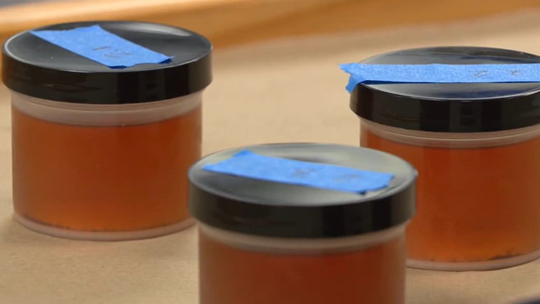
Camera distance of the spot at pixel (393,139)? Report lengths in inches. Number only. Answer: 27.6
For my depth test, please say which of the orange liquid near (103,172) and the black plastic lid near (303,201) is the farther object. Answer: orange liquid
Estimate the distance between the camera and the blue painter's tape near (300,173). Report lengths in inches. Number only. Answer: 24.2
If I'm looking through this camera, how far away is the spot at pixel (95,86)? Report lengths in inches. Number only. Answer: 28.2
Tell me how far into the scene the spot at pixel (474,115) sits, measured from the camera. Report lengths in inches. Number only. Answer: 27.0
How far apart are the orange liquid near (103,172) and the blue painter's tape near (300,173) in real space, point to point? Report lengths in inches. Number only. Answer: 5.6
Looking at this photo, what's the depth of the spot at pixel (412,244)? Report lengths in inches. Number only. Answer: 28.0
